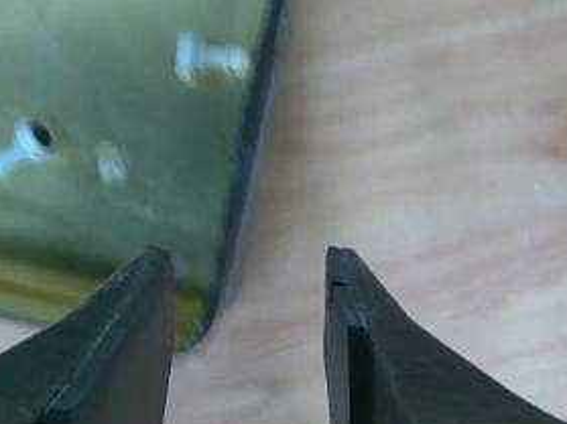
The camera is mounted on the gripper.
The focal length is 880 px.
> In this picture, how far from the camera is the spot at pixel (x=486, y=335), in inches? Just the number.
11.7
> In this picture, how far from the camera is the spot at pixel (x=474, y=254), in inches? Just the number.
11.6
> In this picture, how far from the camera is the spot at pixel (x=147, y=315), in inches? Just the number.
4.6
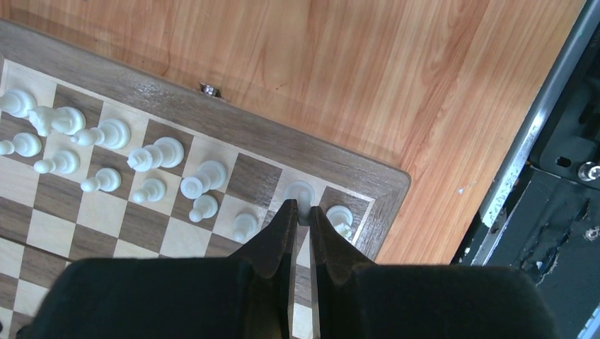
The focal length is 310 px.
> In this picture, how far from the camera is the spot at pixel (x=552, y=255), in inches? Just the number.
9.2
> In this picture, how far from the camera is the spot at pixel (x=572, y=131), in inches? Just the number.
8.1
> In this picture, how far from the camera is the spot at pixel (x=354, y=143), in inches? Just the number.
8.6
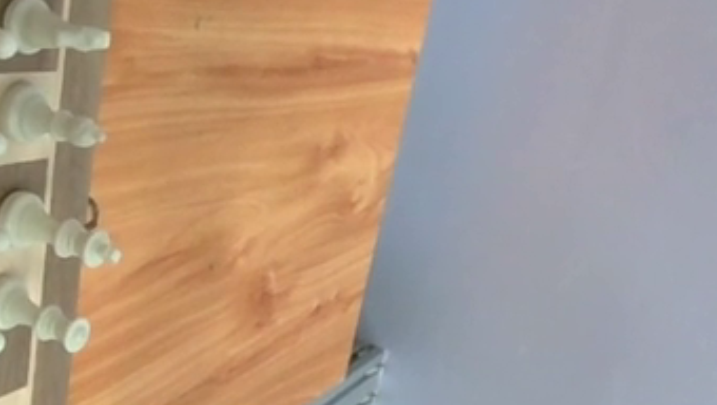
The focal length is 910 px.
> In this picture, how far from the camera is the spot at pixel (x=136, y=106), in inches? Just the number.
15.5
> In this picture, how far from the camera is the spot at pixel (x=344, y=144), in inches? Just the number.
23.6
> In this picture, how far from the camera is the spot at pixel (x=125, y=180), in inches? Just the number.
15.8
